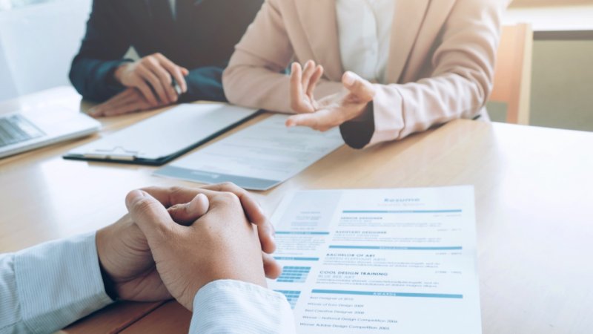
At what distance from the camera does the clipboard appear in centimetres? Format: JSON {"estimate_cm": 136}
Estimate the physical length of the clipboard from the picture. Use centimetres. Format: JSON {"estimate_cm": 31}
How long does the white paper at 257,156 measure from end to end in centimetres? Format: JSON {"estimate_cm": 26}
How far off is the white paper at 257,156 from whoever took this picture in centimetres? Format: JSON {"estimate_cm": 121}
